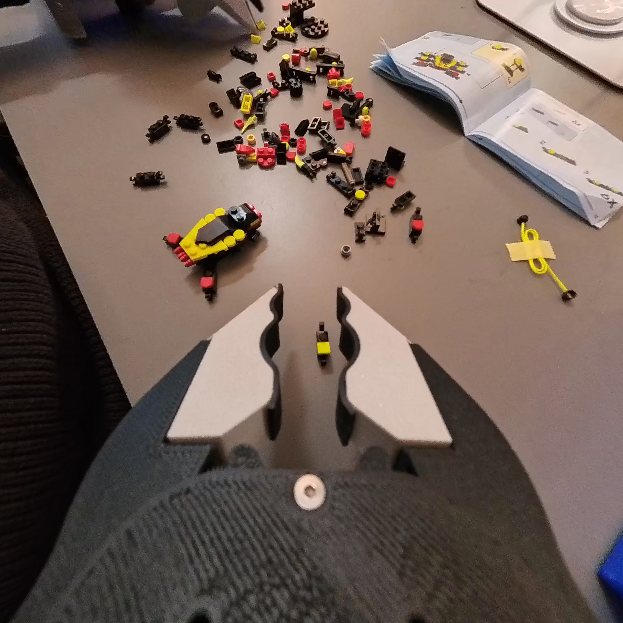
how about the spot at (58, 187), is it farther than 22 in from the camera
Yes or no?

No.

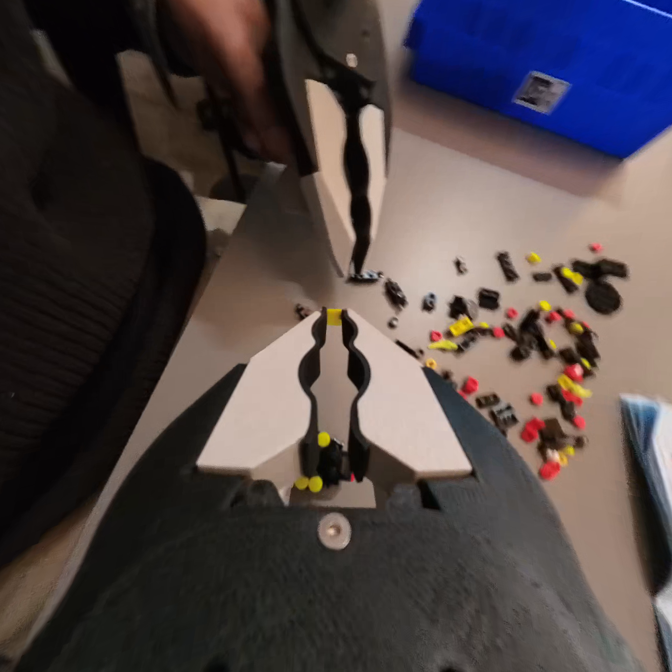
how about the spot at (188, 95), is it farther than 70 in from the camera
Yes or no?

No.

